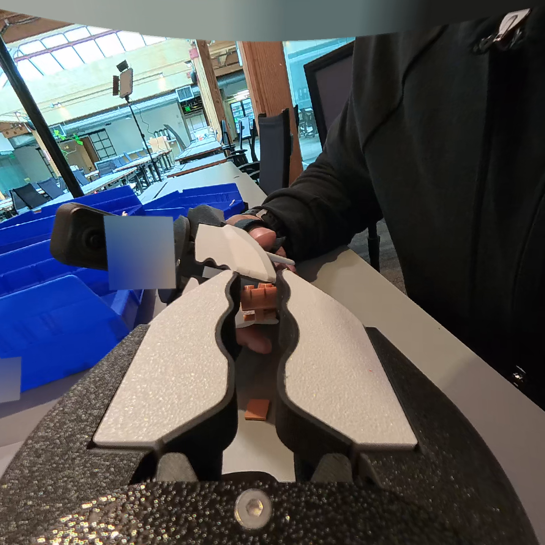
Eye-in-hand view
1. how far is the spot at pixel x=539, y=105 from the spot at pixel x=304, y=275 in real life
(A) 4.6 inches
(B) 9.6 inches
(C) 2.2 inches
(B) 9.6 inches
2. Give the 3D distance separating the spot at pixel x=158, y=437 and the spot at pixel x=395, y=225.
(A) 11.7 inches
(B) 2.6 inches
(C) 5.5 inches
(D) 24.9 inches
(A) 11.7 inches
3. What's the depth of the spot at pixel x=60, y=291 in this frame?
(A) 9.9 inches
(B) 16.5 inches
(A) 9.9 inches
